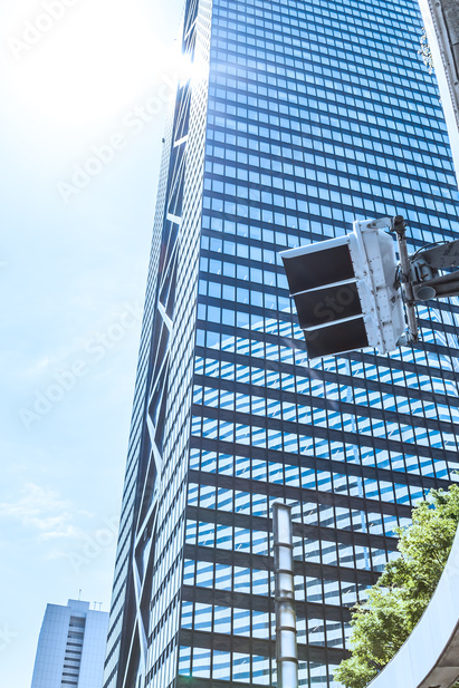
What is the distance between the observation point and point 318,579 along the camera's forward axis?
51585 millimetres

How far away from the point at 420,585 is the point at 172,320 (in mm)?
57557

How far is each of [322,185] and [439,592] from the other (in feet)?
229

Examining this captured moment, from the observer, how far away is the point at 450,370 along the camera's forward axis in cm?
6933

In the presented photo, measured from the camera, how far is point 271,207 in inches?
2831

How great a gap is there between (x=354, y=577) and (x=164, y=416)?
26.4 m

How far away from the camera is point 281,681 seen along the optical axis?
46.6ft

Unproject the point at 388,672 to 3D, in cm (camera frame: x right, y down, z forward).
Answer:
(263, 549, 1188)

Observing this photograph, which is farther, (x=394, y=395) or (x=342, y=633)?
(x=394, y=395)

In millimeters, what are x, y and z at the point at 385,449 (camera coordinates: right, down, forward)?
(13140, 8991, 60947)

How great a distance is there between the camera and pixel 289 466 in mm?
56386

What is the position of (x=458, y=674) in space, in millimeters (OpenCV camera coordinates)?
(3348, 4853, 10545)

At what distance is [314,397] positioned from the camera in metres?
61.5

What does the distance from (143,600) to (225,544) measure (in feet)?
59.5

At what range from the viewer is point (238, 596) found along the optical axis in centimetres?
4891

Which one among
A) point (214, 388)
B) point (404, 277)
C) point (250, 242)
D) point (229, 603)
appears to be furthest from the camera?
point (250, 242)

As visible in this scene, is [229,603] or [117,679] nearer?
[229,603]

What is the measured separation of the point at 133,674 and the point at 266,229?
143 feet

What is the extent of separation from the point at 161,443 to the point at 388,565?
5055 cm

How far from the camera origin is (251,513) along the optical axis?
52656mm

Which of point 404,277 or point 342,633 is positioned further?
point 342,633

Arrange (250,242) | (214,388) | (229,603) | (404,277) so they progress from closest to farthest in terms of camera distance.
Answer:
1. (404,277)
2. (229,603)
3. (214,388)
4. (250,242)

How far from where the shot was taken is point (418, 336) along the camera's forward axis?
18.2 ft
